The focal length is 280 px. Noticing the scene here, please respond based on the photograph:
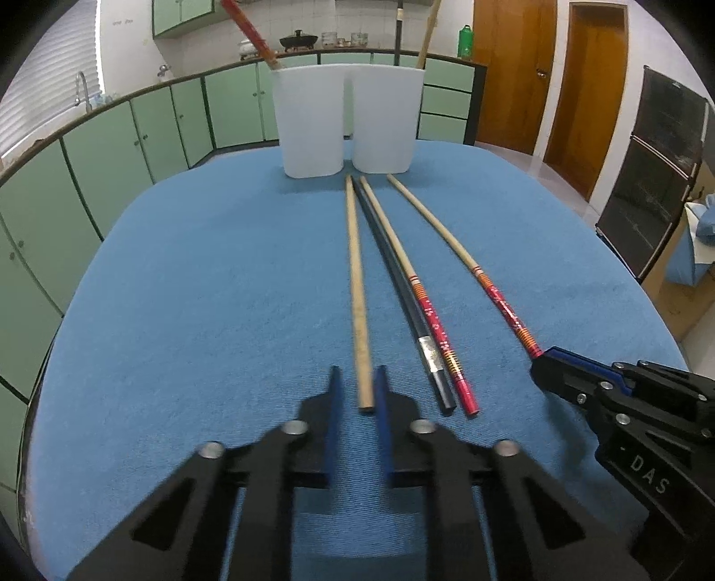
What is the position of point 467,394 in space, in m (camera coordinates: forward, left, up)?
(0.121, -0.054, -0.043)

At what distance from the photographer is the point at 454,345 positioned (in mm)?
144

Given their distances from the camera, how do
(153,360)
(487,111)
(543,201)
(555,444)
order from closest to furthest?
(555,444), (153,360), (543,201), (487,111)

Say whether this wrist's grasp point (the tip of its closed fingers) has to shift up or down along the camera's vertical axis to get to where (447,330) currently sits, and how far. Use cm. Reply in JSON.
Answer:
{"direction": "up", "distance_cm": 2.0}

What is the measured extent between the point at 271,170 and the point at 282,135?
62mm

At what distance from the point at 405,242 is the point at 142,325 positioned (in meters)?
0.199

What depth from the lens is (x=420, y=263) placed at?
0.185 metres

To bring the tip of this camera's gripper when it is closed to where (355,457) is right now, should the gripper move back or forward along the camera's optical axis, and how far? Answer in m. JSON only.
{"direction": "back", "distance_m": 0.025}

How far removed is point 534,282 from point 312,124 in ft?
0.783

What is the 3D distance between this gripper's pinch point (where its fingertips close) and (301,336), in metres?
0.038

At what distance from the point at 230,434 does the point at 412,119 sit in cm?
29.7

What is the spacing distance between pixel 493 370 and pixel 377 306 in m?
0.076

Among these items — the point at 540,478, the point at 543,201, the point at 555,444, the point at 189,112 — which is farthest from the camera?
the point at 189,112

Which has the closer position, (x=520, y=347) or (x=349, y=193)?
(x=520, y=347)

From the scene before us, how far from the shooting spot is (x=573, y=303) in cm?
16.4

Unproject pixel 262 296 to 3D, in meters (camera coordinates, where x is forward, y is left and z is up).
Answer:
(0.164, 0.058, 0.005)

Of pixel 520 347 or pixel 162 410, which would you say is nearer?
pixel 162 410

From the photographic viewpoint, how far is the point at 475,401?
12.2cm

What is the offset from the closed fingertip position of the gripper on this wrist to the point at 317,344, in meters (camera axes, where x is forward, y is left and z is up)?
(0.012, 0.020, 0.014)

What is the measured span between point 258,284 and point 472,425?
0.149m

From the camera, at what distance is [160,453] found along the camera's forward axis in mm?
96

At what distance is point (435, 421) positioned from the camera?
117 millimetres

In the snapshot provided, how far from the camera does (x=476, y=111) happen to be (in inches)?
59.58

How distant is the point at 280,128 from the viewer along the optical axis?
0.748ft

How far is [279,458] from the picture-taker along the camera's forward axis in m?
0.065

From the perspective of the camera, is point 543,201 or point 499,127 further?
point 499,127

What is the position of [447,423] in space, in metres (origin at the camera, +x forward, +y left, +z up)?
(0.115, -0.043, -0.056)
